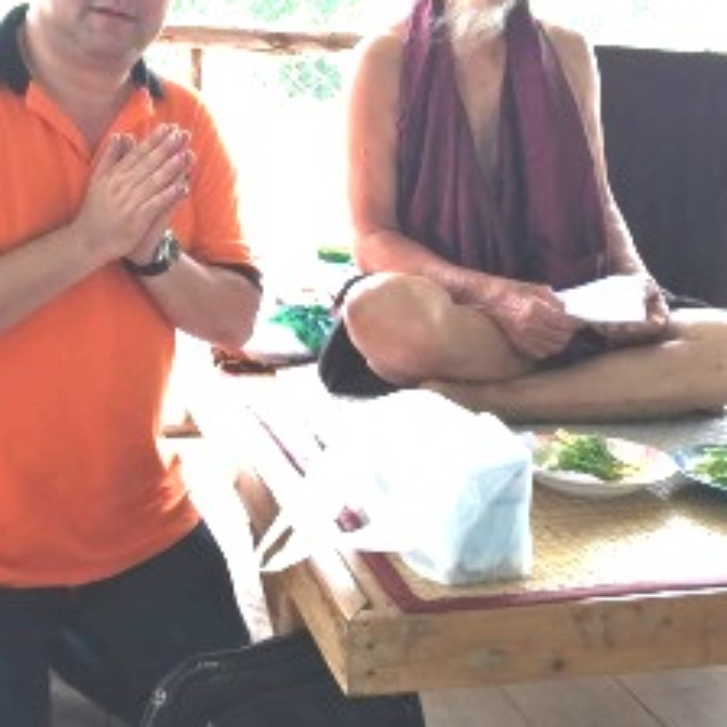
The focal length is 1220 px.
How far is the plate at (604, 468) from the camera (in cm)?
143.5
